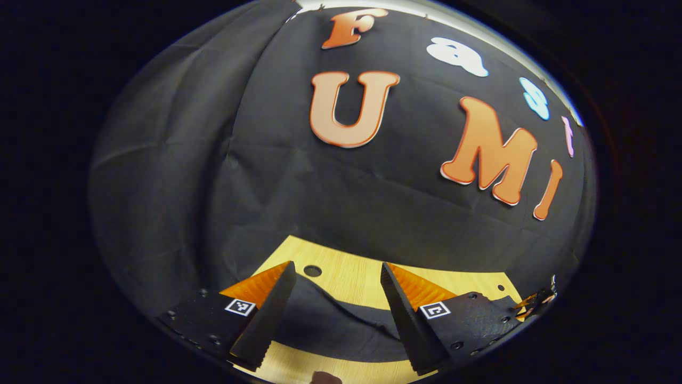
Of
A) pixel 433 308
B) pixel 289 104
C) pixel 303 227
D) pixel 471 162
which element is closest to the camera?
pixel 433 308

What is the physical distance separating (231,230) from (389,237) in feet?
2.207

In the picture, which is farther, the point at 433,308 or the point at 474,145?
the point at 474,145

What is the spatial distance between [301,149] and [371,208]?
33.4cm

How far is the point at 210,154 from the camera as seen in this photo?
1.583ft

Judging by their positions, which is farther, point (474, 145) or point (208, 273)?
point (208, 273)

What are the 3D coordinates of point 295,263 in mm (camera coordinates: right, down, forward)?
(-139, 241, 486)

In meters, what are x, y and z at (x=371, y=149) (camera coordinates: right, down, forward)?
(0.094, -0.159, 0.484)

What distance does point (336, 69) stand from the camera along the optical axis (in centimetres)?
42.2

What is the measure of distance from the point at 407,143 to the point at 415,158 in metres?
0.053

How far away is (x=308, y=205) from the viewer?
650 mm

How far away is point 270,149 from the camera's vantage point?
582 millimetres

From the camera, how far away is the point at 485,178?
0.375 m

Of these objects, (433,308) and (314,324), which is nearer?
(433,308)

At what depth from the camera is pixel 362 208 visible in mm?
559

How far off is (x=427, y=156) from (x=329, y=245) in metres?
0.520

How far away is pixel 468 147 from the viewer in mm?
369

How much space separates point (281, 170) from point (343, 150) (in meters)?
0.258

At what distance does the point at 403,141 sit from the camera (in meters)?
0.439

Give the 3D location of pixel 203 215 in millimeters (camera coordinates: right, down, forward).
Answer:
(-547, 87, 520)

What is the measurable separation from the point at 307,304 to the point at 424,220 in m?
0.439

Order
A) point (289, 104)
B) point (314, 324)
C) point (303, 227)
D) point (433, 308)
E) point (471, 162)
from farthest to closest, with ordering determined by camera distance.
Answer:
point (303, 227), point (289, 104), point (471, 162), point (314, 324), point (433, 308)

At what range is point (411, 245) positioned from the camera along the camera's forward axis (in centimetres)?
53.7
